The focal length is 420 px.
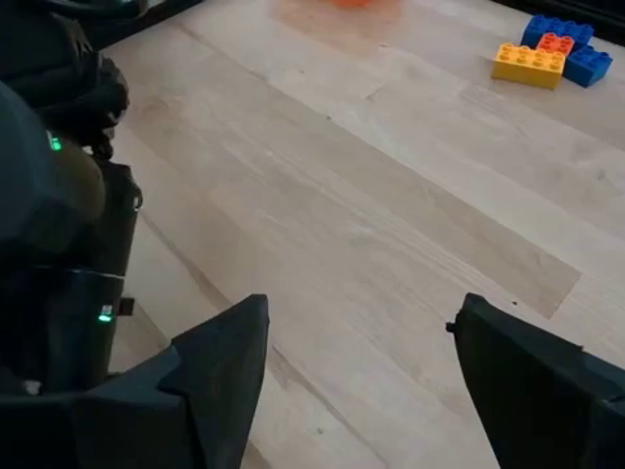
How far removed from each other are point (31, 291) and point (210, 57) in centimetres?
39.1

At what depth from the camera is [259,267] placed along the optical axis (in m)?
0.316

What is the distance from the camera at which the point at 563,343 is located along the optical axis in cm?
7.7

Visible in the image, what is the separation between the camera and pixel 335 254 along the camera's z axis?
1.042 ft

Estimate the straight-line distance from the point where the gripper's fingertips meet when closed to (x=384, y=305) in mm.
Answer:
187

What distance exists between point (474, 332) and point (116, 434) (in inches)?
2.96

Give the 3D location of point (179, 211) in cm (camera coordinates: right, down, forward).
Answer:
(-11.0, -1.9, 35.4)

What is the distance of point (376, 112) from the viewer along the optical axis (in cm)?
41.0

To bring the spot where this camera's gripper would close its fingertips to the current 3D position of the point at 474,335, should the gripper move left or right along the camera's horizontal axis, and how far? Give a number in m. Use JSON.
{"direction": "right", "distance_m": 0.022}

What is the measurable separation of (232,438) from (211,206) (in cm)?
29.5

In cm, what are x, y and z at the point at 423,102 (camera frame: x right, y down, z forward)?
(11.0, -13.0, 41.5)

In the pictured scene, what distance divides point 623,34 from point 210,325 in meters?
0.555

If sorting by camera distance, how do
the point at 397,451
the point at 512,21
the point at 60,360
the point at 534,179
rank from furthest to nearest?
the point at 512,21, the point at 534,179, the point at 397,451, the point at 60,360

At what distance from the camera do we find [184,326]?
11.52 inches

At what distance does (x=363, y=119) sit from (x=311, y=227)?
13.7cm

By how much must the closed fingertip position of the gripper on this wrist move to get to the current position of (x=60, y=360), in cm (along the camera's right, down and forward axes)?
(-11.7, 3.2, 6.5)

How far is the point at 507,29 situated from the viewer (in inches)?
18.96

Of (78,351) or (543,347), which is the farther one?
(78,351)

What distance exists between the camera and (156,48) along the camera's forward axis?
51.1cm

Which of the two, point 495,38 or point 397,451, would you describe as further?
point 495,38

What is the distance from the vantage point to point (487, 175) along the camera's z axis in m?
0.353

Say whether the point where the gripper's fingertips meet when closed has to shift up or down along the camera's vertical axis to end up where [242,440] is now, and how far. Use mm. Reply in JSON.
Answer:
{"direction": "down", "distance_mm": 21}

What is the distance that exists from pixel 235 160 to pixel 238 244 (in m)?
0.093

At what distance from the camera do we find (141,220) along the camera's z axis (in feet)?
1.154

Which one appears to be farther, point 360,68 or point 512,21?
point 512,21

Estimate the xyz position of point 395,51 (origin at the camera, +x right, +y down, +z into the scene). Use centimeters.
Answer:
(9.3, -20.5, 47.0)

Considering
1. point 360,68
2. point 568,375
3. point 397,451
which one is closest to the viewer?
point 568,375
